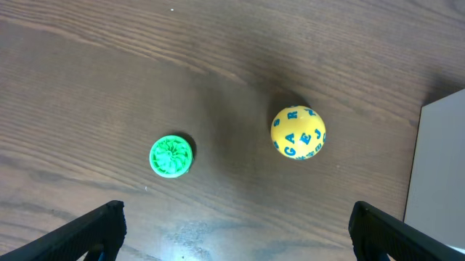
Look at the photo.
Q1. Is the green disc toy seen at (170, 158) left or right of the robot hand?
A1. left

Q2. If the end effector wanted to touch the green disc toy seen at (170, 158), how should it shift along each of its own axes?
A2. 77 mm left / 84 mm down / 171 mm forward

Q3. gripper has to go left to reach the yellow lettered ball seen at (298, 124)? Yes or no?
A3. No

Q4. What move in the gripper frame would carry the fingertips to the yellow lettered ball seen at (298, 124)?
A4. 72 mm right / 37 mm down / 169 mm forward

